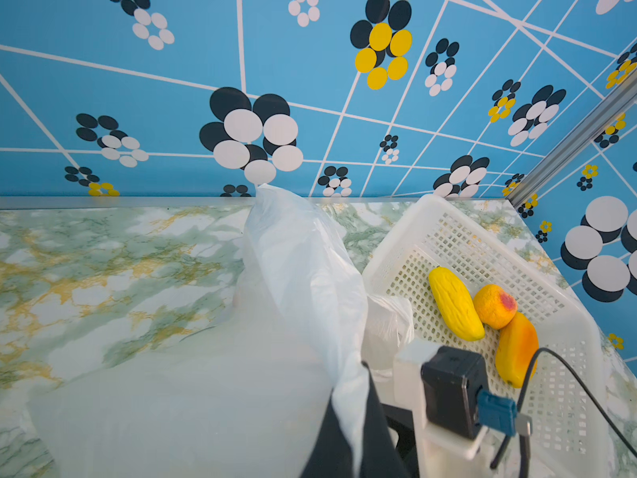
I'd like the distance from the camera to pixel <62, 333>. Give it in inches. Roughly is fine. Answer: about 14 inches
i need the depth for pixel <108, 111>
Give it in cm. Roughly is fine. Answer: about 38 centimeters
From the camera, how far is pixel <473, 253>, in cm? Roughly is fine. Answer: about 47 centimeters
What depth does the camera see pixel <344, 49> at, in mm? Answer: about 356 millimeters
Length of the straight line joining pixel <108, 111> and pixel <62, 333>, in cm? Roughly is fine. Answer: about 26 centimeters
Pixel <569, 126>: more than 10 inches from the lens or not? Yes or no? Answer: yes
